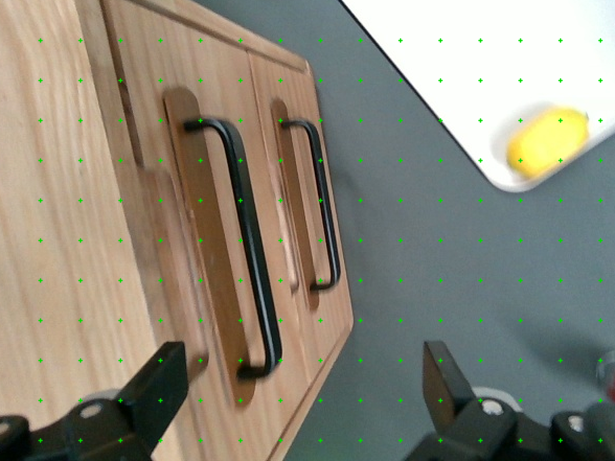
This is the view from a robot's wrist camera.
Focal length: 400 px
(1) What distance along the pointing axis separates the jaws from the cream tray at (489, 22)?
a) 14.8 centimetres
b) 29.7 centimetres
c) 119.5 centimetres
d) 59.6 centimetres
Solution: b
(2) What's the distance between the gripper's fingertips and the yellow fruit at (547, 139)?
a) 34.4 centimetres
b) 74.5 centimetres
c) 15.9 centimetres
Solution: a
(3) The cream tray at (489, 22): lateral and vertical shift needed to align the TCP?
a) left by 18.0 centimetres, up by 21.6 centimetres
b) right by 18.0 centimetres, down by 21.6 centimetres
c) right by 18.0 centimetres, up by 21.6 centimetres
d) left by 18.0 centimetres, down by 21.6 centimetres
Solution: c
